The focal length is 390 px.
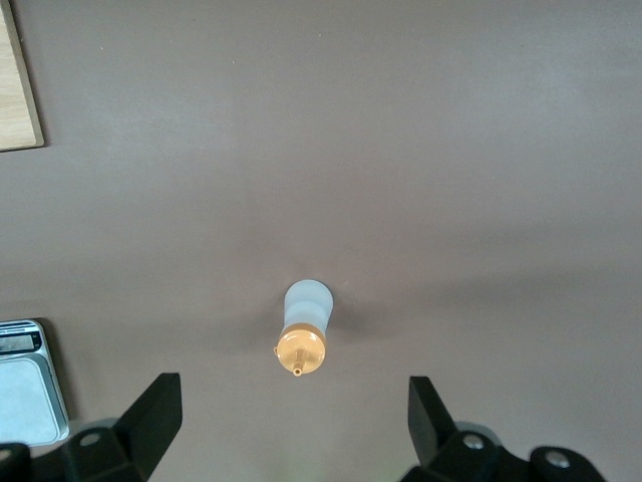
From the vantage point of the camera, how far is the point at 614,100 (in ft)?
1.671

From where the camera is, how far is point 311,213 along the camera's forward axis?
549 millimetres

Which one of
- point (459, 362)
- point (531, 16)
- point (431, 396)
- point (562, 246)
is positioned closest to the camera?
point (431, 396)

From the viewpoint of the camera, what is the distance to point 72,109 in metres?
0.524

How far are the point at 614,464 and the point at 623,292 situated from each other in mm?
294

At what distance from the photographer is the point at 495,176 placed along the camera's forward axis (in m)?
0.533

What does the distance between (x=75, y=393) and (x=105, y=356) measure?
86mm

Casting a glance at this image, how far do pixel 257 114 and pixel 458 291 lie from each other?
380 millimetres

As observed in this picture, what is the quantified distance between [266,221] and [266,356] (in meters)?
0.211

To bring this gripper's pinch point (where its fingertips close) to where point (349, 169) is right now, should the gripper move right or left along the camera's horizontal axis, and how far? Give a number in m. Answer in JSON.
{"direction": "right", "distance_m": 0.047}

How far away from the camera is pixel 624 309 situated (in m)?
0.570

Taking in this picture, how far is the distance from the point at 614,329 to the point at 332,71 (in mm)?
558

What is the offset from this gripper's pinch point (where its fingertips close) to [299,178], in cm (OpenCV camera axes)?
(-2.3, -14.9, 37.5)

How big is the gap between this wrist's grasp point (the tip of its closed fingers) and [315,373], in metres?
0.461

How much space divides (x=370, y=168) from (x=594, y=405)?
0.513 meters

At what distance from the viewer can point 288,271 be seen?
56.8 cm

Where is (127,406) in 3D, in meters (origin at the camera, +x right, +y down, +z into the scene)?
(-0.316, 0.264, 0.621)

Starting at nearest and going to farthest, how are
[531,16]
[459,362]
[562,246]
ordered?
[531,16] < [562,246] < [459,362]

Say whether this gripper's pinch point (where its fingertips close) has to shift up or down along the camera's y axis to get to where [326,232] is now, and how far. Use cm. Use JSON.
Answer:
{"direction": "up", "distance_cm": 7.4}

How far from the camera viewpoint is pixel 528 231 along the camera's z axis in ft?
1.798

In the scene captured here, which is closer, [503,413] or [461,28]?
[461,28]

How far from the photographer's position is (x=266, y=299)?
0.578 m

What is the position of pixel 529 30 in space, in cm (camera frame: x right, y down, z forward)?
(26.4, -27.2, 49.4)

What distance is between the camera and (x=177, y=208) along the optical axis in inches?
21.69

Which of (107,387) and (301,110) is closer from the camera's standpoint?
(301,110)

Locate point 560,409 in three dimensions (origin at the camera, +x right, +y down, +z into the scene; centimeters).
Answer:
(37.4, 26.3, 60.7)
